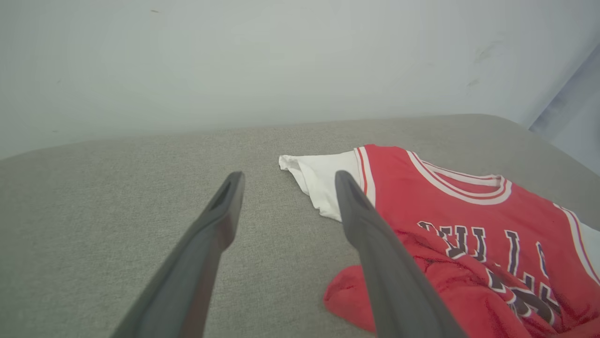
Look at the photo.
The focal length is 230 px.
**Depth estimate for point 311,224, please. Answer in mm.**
262 millimetres.

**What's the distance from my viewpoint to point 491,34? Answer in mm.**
607 millimetres.

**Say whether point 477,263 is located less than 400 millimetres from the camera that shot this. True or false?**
True.

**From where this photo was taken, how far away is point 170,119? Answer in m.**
0.523 metres.

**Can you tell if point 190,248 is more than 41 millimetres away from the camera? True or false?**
True.

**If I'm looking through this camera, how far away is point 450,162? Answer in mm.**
377 millimetres.

